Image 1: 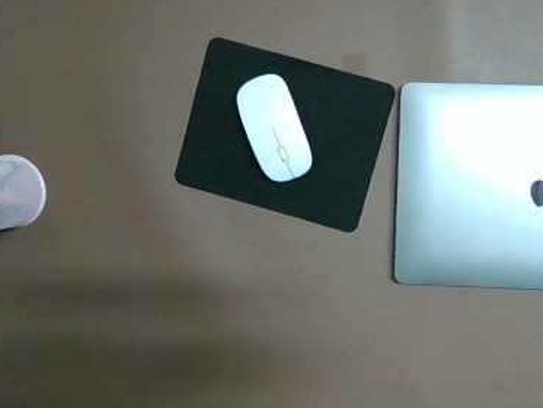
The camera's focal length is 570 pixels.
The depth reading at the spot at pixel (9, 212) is 62.9 centimeters.
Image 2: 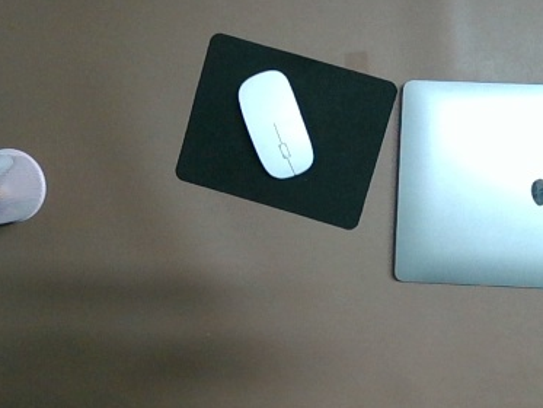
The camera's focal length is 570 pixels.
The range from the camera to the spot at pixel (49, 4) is 66.0 centimeters.
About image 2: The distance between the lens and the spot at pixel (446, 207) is 57.7 centimeters.
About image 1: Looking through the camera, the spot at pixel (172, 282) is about 64.7 centimeters away.
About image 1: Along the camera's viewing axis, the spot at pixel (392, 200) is 59.5 centimeters out.
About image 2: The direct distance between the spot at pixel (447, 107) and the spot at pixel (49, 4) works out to 44.6 centimeters.
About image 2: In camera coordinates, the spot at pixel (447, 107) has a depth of 57.3 centimeters.
